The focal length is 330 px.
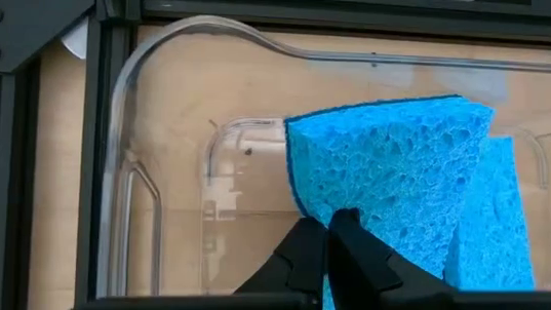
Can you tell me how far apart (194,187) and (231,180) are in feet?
0.074

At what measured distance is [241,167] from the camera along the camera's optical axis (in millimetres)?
205

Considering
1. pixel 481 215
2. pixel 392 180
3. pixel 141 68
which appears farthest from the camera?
pixel 141 68

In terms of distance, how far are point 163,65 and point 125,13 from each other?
3.4 cm

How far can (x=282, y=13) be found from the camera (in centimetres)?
20.0

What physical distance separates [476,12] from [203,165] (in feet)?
0.645

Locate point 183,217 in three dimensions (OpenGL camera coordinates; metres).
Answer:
(-0.056, -0.038, -0.201)

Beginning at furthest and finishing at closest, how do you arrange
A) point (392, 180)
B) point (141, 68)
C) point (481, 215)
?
1. point (141, 68)
2. point (481, 215)
3. point (392, 180)

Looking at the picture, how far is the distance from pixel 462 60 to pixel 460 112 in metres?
0.144

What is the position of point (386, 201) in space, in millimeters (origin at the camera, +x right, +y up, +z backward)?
(35, -15, -103)

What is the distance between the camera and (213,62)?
20.8 cm

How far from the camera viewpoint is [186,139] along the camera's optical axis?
0.205m

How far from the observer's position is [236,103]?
0.208m

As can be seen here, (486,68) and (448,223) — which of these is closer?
(448,223)

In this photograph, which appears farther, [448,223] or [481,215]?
[481,215]

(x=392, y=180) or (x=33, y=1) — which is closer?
(x=392, y=180)

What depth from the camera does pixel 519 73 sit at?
21.9cm

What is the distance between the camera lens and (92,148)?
0.183 meters

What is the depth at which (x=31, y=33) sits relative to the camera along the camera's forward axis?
179mm

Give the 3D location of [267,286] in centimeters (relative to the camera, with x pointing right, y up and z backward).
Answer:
(-0.1, -2.4, -6.0)

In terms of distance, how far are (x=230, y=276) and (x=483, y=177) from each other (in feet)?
0.521

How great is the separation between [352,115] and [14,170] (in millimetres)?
184

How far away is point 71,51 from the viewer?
184mm
